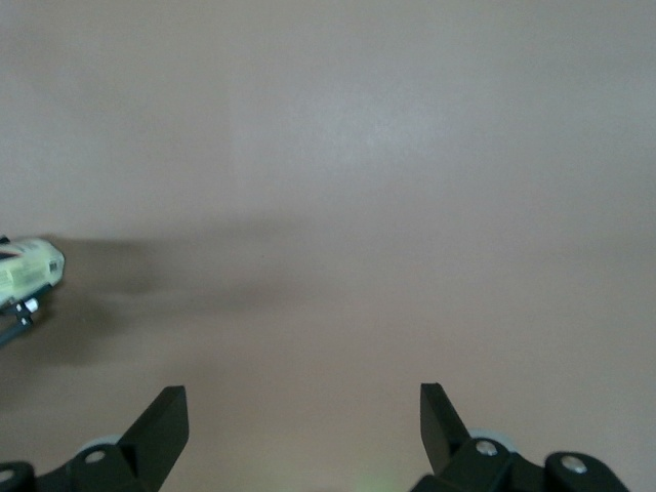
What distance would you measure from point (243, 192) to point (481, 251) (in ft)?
1.241

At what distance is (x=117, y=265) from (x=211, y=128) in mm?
248

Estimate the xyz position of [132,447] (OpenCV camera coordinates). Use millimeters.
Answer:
(-58, 58, 115)

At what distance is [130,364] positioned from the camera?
61.6cm

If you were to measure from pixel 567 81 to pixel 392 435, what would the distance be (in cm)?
62.6

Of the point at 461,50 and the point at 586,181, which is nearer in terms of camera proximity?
the point at 461,50

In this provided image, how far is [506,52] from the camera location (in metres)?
0.571

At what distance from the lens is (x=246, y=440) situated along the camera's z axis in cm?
65.6

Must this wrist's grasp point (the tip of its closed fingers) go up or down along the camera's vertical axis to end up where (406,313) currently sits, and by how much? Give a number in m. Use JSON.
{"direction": "down", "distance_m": 0.045}

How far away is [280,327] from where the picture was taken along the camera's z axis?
624 millimetres

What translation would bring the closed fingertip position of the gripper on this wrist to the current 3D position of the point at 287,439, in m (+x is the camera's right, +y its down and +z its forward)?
(-0.061, 0.261, 0.497)

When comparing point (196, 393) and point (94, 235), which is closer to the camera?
point (94, 235)

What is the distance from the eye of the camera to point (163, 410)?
129 millimetres

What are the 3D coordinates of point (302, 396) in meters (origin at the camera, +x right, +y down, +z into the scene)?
(-0.045, 0.243, 0.648)

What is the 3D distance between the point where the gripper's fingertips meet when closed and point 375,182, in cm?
46.3

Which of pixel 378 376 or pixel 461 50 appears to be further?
pixel 378 376

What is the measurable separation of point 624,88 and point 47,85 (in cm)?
83.2

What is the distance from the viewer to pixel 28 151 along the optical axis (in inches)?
21.58

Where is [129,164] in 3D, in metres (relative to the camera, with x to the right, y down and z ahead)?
(-0.286, -0.119, 0.562)

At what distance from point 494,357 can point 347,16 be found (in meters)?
0.575

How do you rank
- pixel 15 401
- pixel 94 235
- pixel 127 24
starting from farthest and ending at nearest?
pixel 15 401 → pixel 94 235 → pixel 127 24

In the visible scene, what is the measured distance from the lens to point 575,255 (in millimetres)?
638

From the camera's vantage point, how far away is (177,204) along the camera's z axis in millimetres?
577

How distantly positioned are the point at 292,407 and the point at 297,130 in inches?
17.28

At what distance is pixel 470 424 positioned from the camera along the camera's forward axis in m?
0.682

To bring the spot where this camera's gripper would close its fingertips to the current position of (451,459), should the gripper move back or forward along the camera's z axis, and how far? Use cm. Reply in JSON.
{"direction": "back", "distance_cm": 5.0}

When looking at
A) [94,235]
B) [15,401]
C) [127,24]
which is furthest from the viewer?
[15,401]
